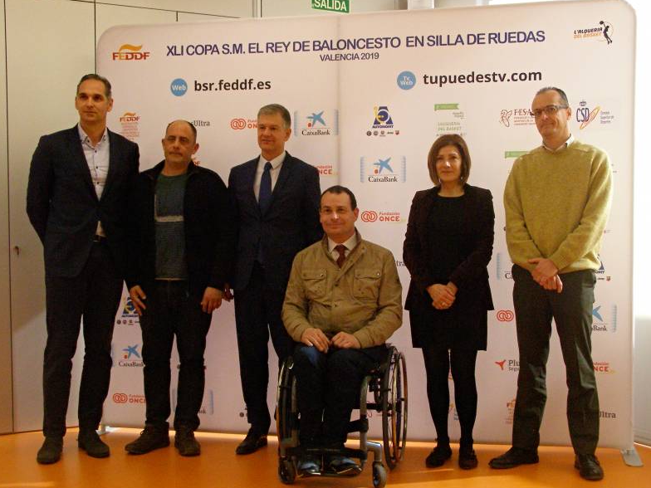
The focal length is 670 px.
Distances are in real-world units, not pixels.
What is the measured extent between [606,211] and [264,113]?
5.69ft

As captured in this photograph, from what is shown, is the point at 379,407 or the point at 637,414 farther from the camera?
the point at 637,414

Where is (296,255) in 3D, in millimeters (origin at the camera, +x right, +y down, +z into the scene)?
(-140, 55, 3270)

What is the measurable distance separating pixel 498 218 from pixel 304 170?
111 centimetres

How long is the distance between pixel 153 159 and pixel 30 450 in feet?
5.75

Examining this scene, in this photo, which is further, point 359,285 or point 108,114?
point 108,114

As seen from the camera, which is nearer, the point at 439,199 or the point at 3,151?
the point at 439,199

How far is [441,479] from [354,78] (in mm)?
2179

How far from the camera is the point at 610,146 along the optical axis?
3573 mm

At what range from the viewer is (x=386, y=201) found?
3785mm

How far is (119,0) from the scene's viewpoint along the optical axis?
438cm

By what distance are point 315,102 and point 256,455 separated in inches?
77.6

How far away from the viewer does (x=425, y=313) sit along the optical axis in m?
3.20

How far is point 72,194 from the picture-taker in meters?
3.34

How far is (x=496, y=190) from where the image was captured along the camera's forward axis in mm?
3699

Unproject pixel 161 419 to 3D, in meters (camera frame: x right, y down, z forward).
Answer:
(-0.87, 0.93, 3.54)

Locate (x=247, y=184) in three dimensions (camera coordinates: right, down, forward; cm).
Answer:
(-41, -31, 352)

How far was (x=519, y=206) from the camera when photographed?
3.23 metres

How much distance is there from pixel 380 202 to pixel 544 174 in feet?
3.16

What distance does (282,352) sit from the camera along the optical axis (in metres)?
3.40

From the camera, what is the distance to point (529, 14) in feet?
12.0
